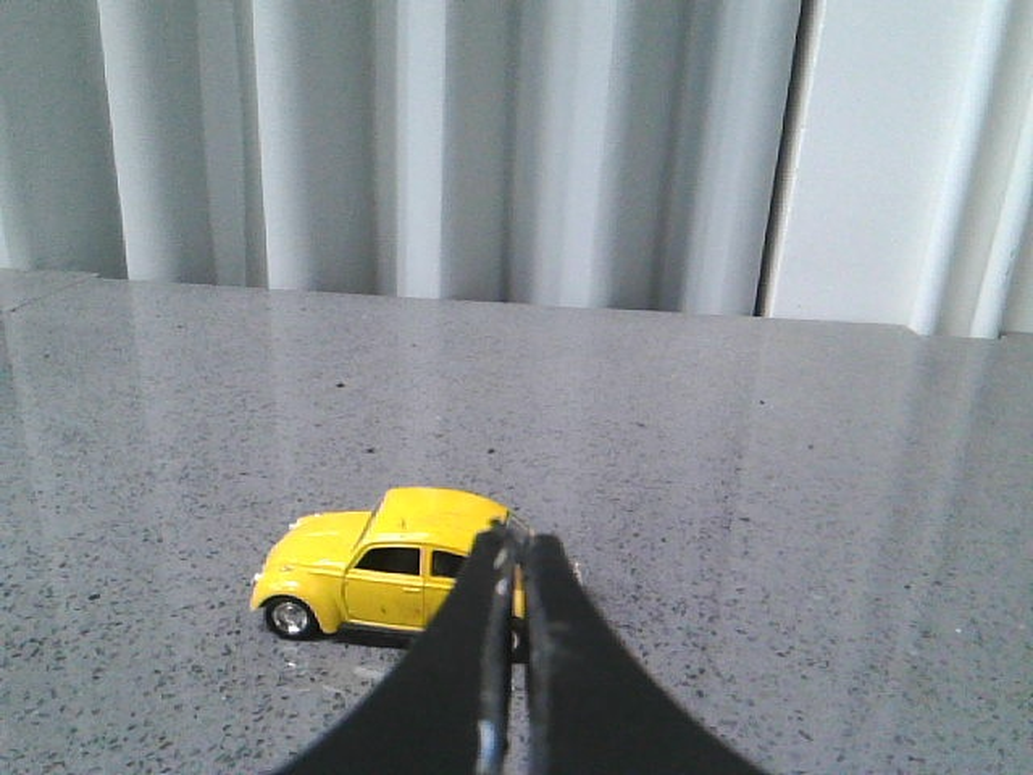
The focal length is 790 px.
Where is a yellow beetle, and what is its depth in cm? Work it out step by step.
Pixel: (378, 569)
Opposite edges: (378, 505), (387, 628)
Size in pixels = sqrt((387 - 378)^2 + (628 - 505)^2) = 123 px
Physical size: about 3.9 cm
Depth = focal length * physical size / size in pixels = 790 * 3.9 / 123 = 25.0 cm
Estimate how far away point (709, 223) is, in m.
0.652
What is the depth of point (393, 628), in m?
0.256
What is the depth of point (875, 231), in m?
0.623
